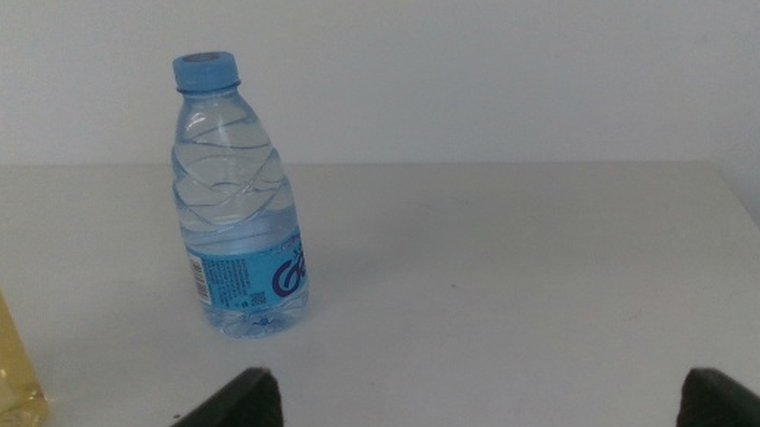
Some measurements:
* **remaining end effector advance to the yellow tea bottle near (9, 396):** 0.177 metres
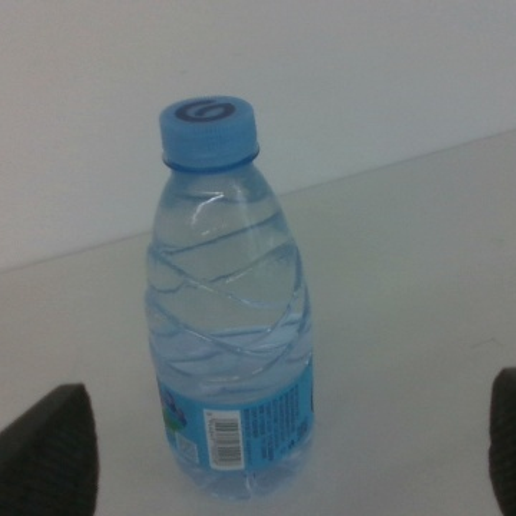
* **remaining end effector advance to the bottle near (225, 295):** 0.107 metres
